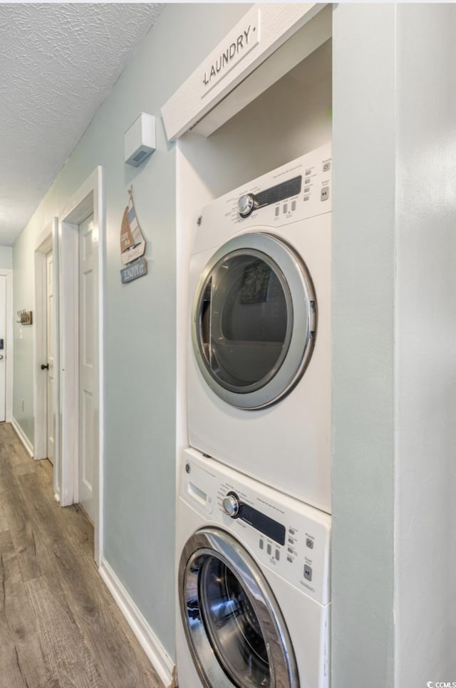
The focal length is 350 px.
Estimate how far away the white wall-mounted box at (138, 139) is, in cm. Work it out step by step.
Edges: (140, 114), (140, 165)
Physical size ≈ 19.9 cm
Size in the image = 165 - 114 = 51 px
Depth = focal length · physical size / size in the image = 350 · 19.9 / 51 = 136.6 cm
